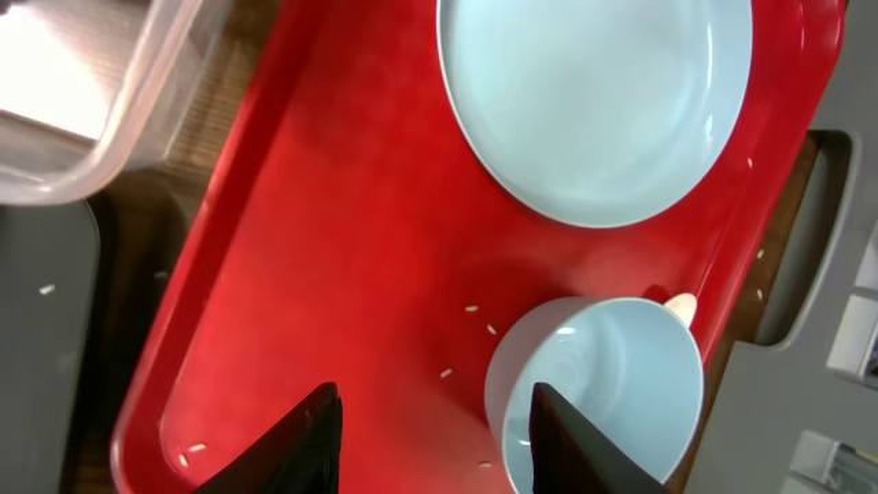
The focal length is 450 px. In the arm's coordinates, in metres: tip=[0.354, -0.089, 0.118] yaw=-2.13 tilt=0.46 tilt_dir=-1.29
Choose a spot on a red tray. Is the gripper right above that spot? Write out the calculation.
Red tray: at (361, 235)
Spot straight below the gripper: (355, 288)
Offset right in the picture ≈ 0.003 m
Offset up in the picture ≈ 0.025 m
Picture right, in the arm's axes = (cos(yaw), sin(yaw)) = (cos(-2.13), sin(-2.13)) = (-0.531, -0.848)
Picture up, in the arm's axes = (-sin(yaw), cos(yaw)) = (0.848, -0.531)
Move = offset right · picture right + offset up · picture up = 0.003 · (-0.531, -0.848) + 0.025 · (0.848, -0.531) = (0.020, -0.016) m
Target = tip + move = (0.354, -0.089) + (0.020, -0.016) = (0.374, -0.105) m
Length of the move = √(0.020² + (-0.016)²) = 0.026 m
Lined up (within 0.02 m)? 0.026 ≥ 0.02, so no
